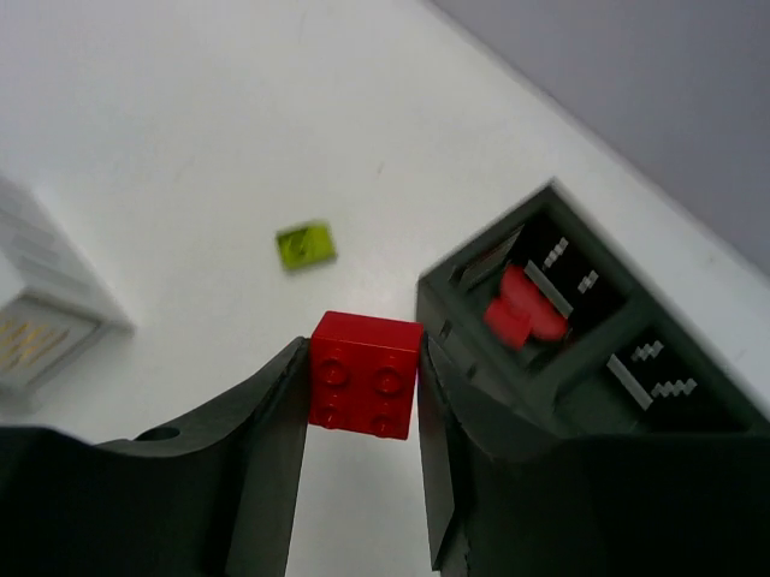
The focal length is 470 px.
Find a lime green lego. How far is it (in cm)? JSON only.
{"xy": [306, 245], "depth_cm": 41.1}
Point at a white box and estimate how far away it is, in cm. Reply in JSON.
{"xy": [57, 307], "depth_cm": 33.7}
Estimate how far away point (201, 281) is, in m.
0.424
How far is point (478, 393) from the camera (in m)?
0.099
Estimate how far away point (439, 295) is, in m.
0.278
